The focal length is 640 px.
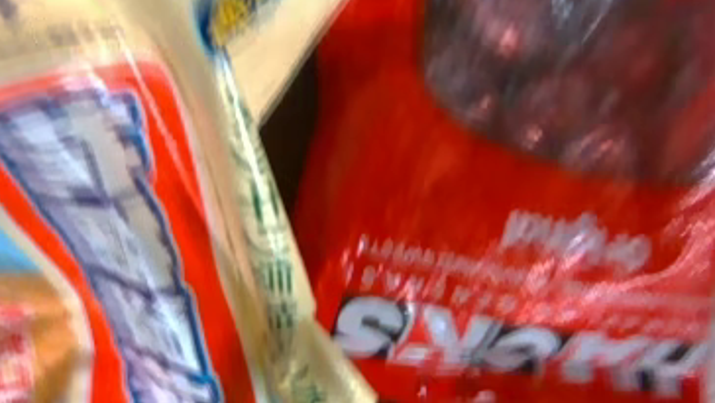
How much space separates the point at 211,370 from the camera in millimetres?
102

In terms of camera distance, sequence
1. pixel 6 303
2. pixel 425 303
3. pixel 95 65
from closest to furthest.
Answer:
pixel 95 65
pixel 6 303
pixel 425 303

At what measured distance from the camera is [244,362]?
0.340 feet

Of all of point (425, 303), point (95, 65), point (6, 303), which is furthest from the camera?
point (425, 303)

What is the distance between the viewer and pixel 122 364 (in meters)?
0.116

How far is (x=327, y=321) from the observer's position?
0.134 m

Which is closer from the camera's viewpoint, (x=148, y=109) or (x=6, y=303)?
(x=148, y=109)

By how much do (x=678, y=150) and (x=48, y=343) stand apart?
133 mm

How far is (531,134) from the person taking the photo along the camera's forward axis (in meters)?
0.132

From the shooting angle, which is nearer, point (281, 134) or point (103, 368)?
point (103, 368)

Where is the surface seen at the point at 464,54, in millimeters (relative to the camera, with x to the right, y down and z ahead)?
(21, -29, 129)

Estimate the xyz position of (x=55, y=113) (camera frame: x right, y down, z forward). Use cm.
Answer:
(-4.3, -1.3, 8.8)

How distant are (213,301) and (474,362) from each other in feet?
0.221

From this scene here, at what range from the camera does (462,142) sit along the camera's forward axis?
0.427 ft

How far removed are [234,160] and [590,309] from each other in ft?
0.284

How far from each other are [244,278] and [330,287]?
35mm

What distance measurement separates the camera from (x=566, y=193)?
0.134 m

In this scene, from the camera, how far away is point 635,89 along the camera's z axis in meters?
0.135

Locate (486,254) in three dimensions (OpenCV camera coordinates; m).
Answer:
(0.026, 0.011, 0.132)

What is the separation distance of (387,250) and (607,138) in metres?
0.050

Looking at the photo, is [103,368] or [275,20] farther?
[103,368]

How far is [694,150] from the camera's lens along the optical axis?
0.138 meters
